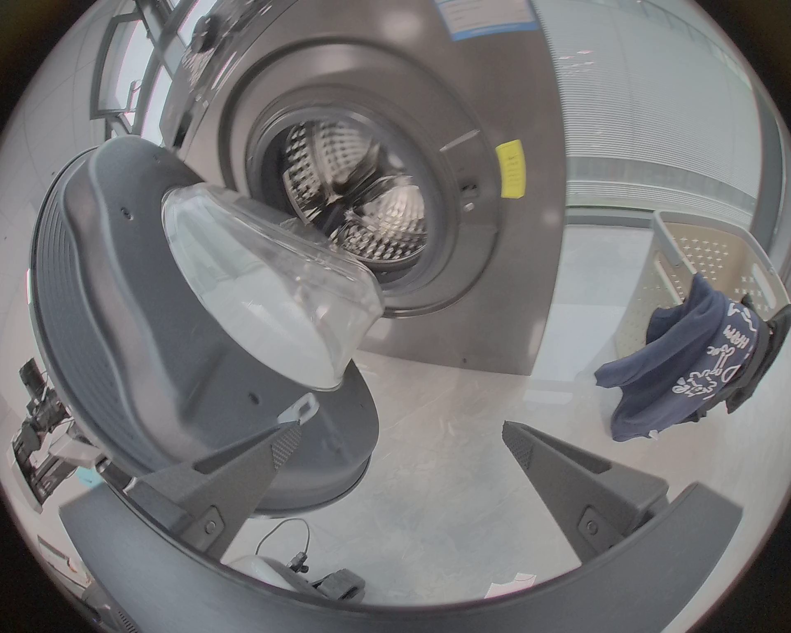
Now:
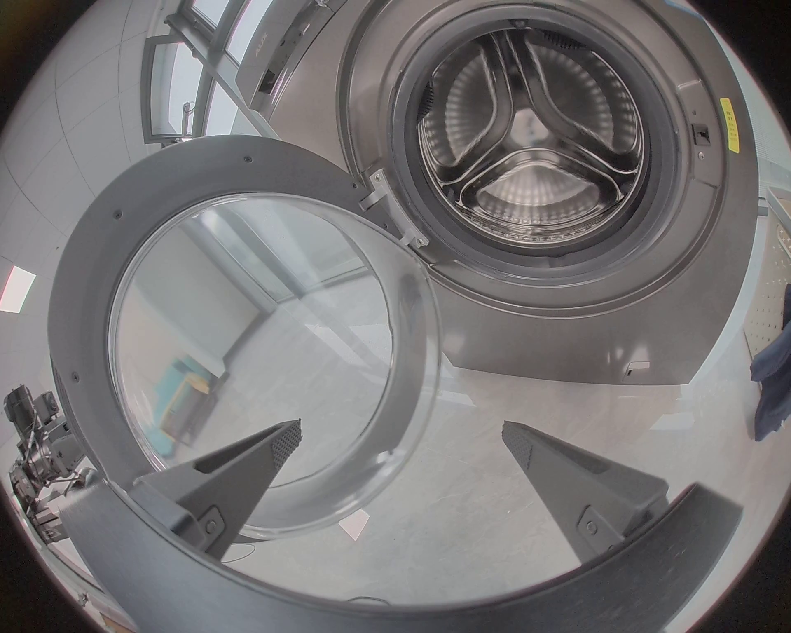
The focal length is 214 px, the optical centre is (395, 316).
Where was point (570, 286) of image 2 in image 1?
[387, 297]
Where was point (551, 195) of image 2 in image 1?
[419, 213]
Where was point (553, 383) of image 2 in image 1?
[415, 363]
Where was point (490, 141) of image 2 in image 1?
[370, 166]
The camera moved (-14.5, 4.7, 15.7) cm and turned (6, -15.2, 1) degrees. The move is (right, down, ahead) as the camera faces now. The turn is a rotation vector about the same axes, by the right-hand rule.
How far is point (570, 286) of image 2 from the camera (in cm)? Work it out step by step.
Match in image 1: (387, 297)
Lens distortion: too large to triangulate
Depth ≈ 23.8 cm
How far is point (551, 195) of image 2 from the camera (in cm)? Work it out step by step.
Match in image 1: (419, 213)
Lens distortion: too large to triangulate
Depth ≈ 36.9 cm
